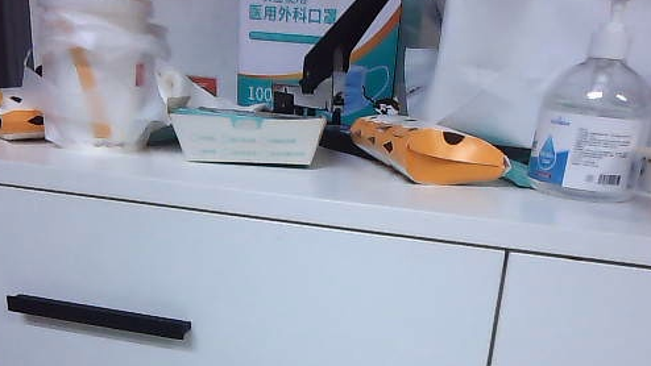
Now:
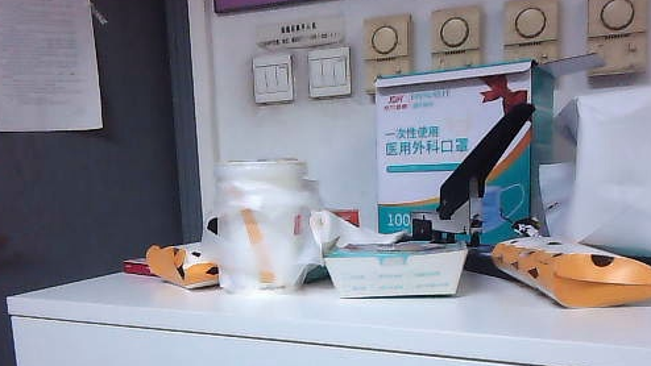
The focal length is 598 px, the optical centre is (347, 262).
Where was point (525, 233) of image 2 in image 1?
[385, 112]
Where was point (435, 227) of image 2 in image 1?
[297, 101]
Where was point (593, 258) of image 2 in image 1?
[445, 135]
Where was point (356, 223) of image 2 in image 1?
[213, 91]
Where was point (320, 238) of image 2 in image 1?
[166, 93]
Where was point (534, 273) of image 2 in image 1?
[389, 147]
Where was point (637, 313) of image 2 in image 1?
[478, 191]
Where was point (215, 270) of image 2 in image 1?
[39, 120]
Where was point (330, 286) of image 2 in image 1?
[176, 149]
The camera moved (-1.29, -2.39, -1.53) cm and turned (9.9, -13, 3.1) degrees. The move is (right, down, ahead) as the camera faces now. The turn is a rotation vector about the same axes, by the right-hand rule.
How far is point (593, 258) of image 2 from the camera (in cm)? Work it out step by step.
Same point in image 1: (445, 135)
Lens distortion: small
Without the rotation = (445, 135) rotated by (-9.9, 13, -3.1) degrees = (584, 227)
Parallax in y = 227 - 258 = -31 px
Pixels from centre = 227 - 262 = -35 px
Depth = (focal length × move down - pixels from centre × move ahead) / parallax = (598 × (-2.39) - (-35) × (-1.53)) / (-31) = (-1429.22 - 53.55) / (-31) = -1482.77 / (-31) = 47.8 cm
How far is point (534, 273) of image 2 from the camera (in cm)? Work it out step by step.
Same point in image 1: (389, 147)
Lens distortion: small
Without the rotation = (389, 147) rotated by (-9.9, 13, -3.1) degrees = (524, 244)
Parallax in y = 244 - 273 = -29 px
Pixels from centre = 244 - 262 = -18 px
Depth = (focal length × move down - pixels from centre × move ahead) / parallax = (598 × (-2.39) - (-18) × (-1.53)) / (-29) = (-1429.22 - 27.54) / (-29) = -1456.76 / (-29) = 50.2 cm
